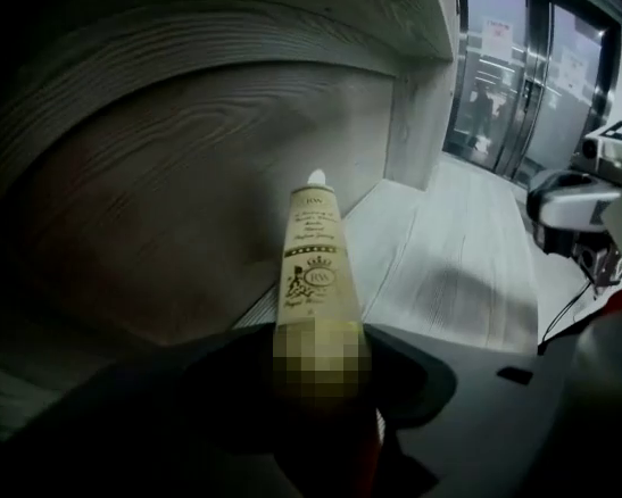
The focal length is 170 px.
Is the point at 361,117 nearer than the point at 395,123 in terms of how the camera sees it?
Yes

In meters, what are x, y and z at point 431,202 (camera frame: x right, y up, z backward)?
(0.326, 0.124, -0.395)

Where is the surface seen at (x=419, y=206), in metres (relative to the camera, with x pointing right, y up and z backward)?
(0.277, 0.109, -0.386)

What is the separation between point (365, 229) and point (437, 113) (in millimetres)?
318

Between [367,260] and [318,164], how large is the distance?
186mm

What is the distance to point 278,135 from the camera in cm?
14.6

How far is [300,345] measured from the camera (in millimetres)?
81

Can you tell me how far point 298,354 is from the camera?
0.079 metres

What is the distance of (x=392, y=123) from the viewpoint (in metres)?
0.340

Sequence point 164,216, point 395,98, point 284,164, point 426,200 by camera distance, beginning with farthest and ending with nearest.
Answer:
point 426,200 → point 395,98 → point 284,164 → point 164,216

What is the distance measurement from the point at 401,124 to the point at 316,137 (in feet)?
1.013

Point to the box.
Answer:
(317, 266)

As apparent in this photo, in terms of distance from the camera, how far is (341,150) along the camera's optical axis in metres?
0.242

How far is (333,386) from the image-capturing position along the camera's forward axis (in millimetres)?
70

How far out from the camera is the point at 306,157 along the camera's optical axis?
194 mm

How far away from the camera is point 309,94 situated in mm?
143

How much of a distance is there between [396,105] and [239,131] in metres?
0.405

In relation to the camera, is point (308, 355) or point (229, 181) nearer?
point (308, 355)
